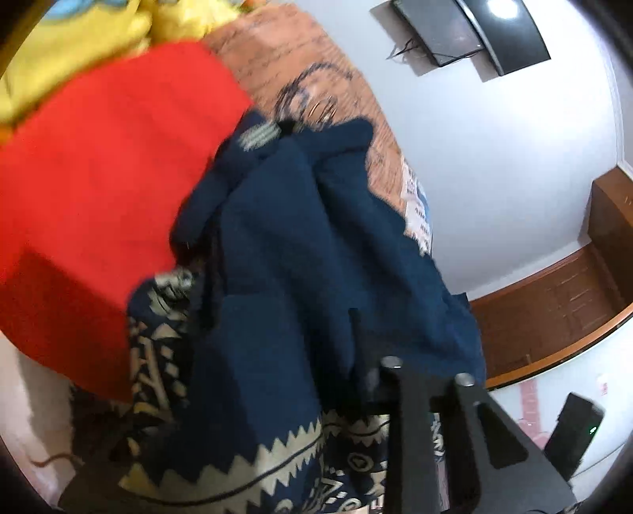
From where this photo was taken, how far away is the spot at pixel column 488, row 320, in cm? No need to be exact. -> The spot at pixel column 488, row 320 lies at roughly 164cm from the camera.
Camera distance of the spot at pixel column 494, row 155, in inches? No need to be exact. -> In this image, the depth of the spot at pixel column 494, row 155 is roughly 40in.
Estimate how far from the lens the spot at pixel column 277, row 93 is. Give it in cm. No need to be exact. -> In this image, the depth of the spot at pixel column 277, row 93 is roughly 22cm.
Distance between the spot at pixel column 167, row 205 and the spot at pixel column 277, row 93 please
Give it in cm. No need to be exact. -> Straight-line distance, the spot at pixel column 167, row 205 to the spot at pixel column 277, row 93: 21cm.
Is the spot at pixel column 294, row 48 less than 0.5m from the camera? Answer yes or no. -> yes
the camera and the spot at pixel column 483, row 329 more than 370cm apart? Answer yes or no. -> no
